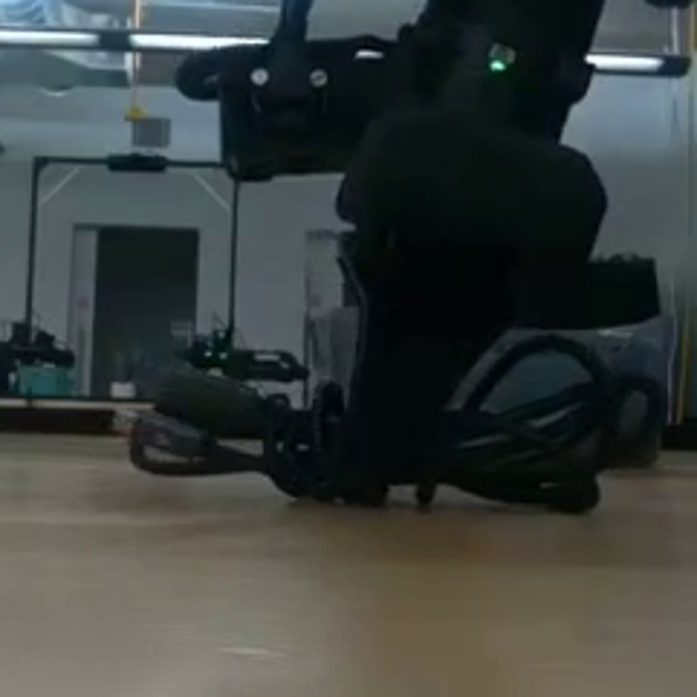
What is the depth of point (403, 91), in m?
0.293
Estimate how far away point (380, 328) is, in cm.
29.1
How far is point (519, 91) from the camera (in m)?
0.290
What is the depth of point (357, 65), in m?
0.303
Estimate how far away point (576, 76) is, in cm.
29.2
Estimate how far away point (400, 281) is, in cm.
29.1
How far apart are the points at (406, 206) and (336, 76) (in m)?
0.079
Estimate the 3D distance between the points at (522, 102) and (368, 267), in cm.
7.0
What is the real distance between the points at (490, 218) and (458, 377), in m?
0.078
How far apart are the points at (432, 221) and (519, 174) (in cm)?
2.3
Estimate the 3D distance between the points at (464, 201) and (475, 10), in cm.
9.9
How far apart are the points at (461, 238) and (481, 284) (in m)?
0.014
